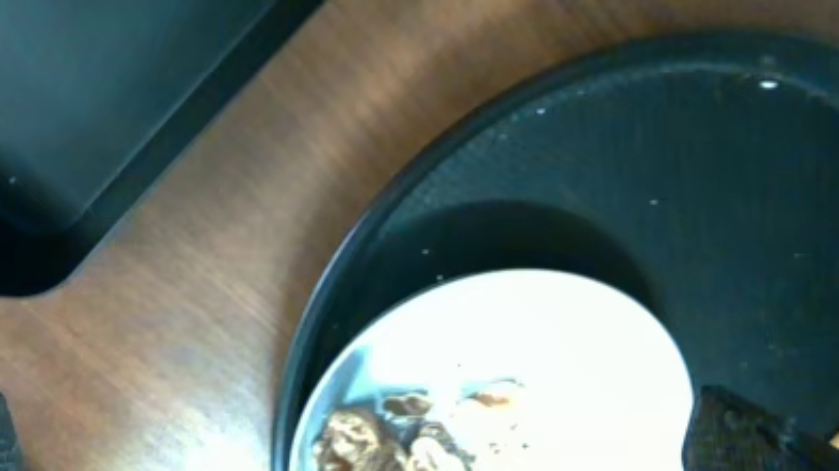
1. Based on this wrist cam shot, is the tray near <722, 169> left of where the TCP is now?
no
2. How far is it, along the gripper's heading, from the fingertips to the tray near <722, 169>? Tell me briefly.
Around 20.8cm forward.
